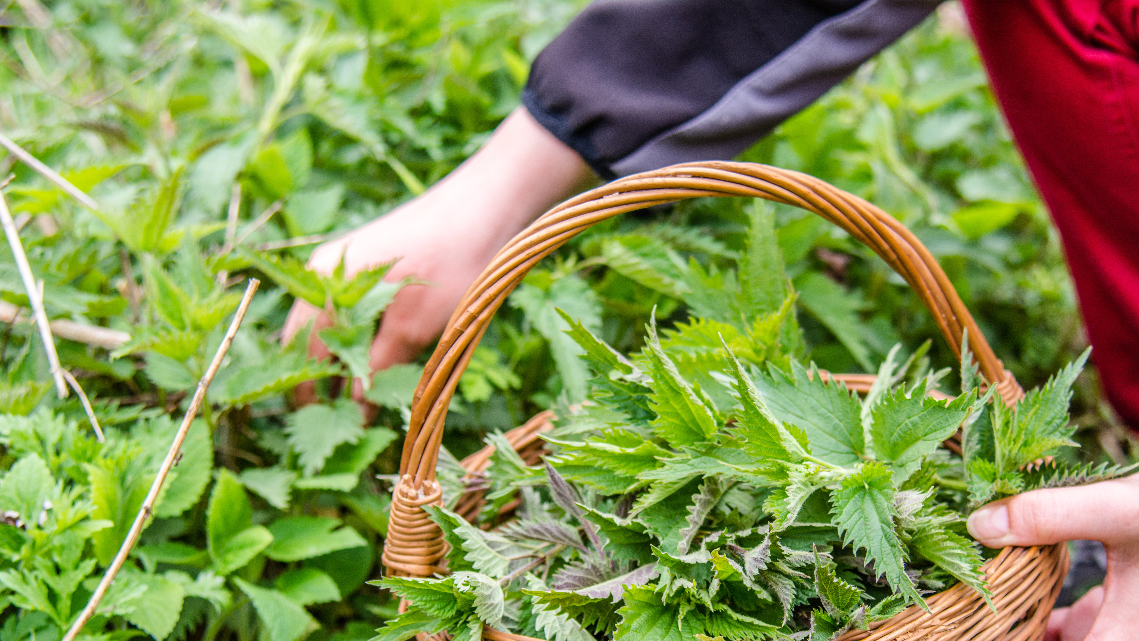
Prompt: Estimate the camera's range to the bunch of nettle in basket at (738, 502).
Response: Somewhere near 0.517 metres.

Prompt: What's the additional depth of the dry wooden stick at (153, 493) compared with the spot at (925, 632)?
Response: Around 0.080 metres, I think.

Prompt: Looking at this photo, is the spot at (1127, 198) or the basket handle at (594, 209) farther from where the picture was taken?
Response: It's the spot at (1127, 198).

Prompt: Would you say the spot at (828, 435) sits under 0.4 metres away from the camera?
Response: No

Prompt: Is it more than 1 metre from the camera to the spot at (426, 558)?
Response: No

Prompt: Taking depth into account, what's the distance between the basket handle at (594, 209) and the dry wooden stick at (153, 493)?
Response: Straight line: 0.280 metres.

